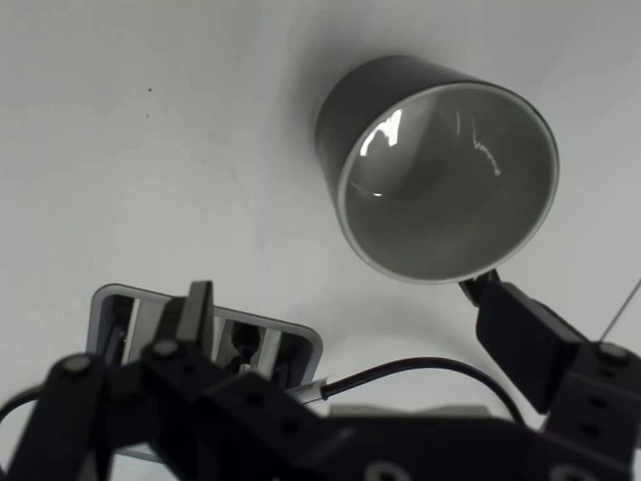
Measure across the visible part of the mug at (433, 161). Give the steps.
Actual size ~ 8.1 cm
Edge pixels: (393, 276), (464, 75)
Apparent size = sqrt((464 - 393)**2 + (276 - 75)**2) = 213 px
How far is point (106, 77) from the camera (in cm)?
26.7
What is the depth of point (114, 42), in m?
0.259
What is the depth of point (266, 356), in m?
0.334
